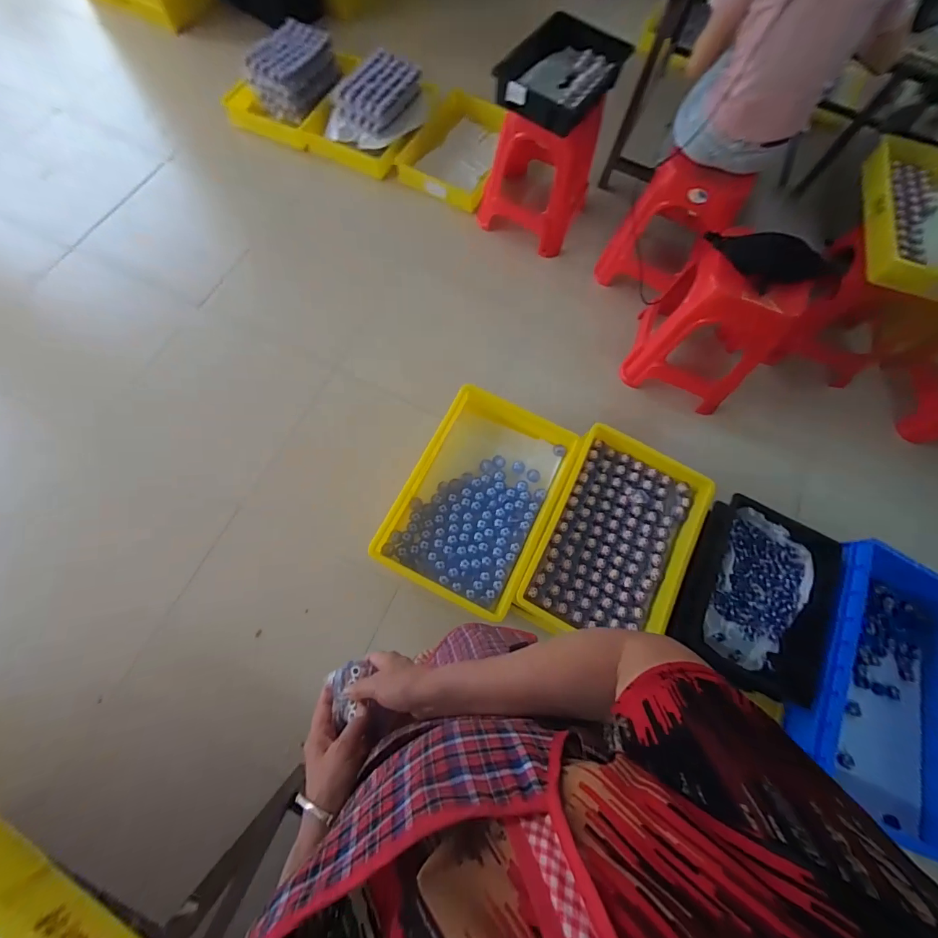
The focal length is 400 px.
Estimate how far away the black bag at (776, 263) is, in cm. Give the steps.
Edge pixels: (725, 259), (849, 257)
Actual span ≈ 37.1 cm
Span in the image = √((849 − 725)² + (259 − 257)²) = 124 px
Distance = focal length × actual span ÷ span in the image = 400 × 37.1 ÷ 124 = 119.7 cm
